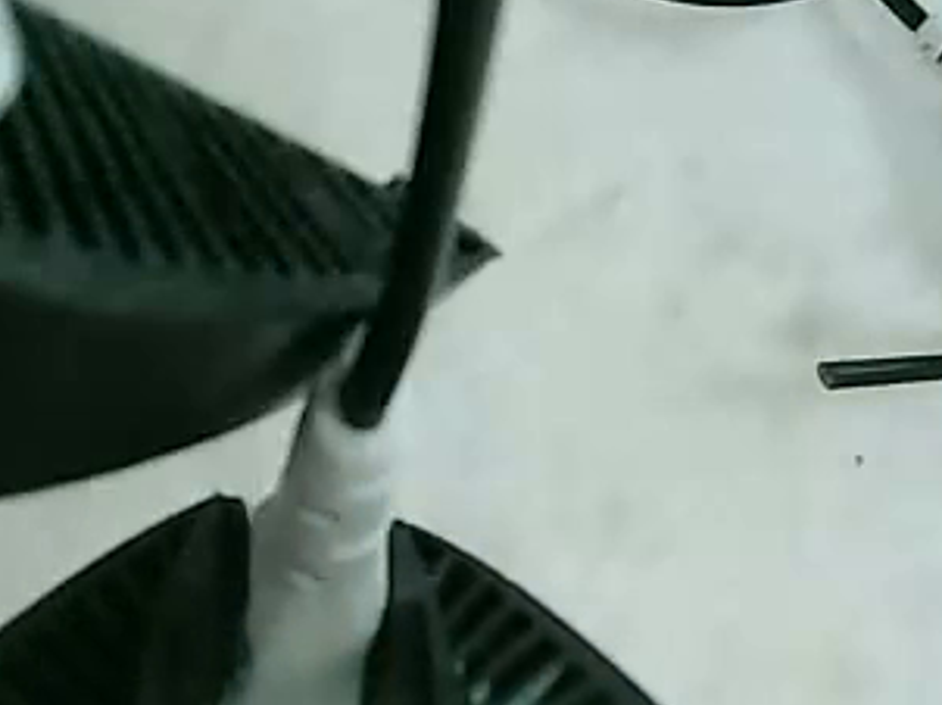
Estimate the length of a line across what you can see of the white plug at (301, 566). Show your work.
True span ≈ 1.2 cm
Edges: (251, 561), (388, 576)
Span in pixels = √((388 − 251)² + (576 − 561)²) = 138 px
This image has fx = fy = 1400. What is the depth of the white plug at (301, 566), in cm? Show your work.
Distance = focal length × true span ÷ span in pixels = 1400 × 1.2 ÷ 138 = 12.2 cm
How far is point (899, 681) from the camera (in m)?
0.24
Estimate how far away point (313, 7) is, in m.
0.27
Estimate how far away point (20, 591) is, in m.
0.23
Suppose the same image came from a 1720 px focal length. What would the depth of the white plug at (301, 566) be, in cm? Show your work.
Distance = focal length × true span ÷ span in pixels = 1720 × 1.2 ÷ 138 = 15.0 cm
